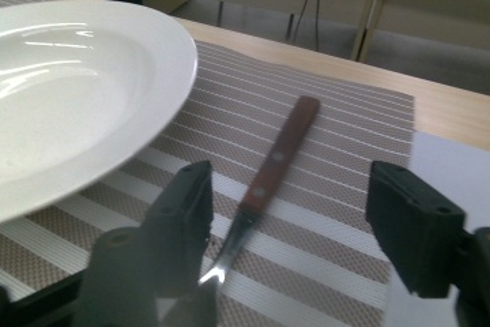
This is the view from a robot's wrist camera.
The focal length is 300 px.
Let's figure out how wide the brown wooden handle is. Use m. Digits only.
0.014
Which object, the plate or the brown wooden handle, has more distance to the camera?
plate
